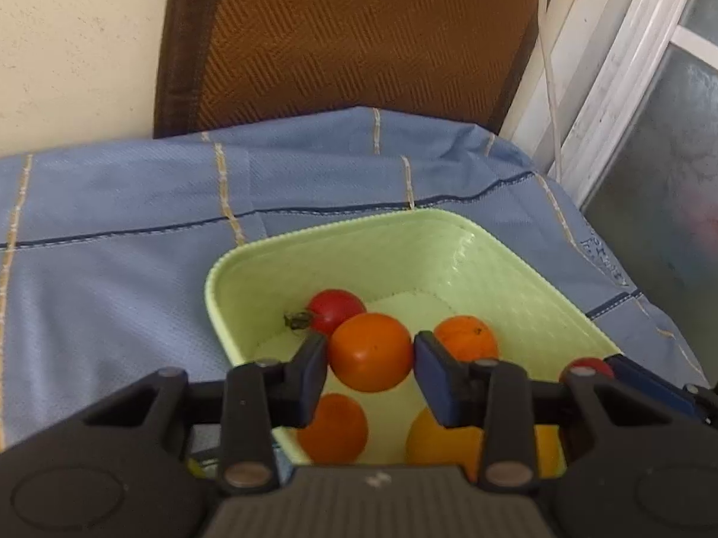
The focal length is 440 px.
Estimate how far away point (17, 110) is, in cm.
24.4
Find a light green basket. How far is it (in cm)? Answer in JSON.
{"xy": [424, 266], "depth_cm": 27.1}
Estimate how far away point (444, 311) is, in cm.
26.9
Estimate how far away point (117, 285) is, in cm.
21.2
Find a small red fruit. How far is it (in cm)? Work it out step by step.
Position in the image: (329, 309)
Opposite edges: (303, 328), (352, 294)
Apparent span = √((352 − 303)² + (328 − 294)²) = 60 px
Physical span ≈ 3.0 cm
Depth = focal length × physical span / apparent span = 440 × 3.0 / 60 = 22.0 cm
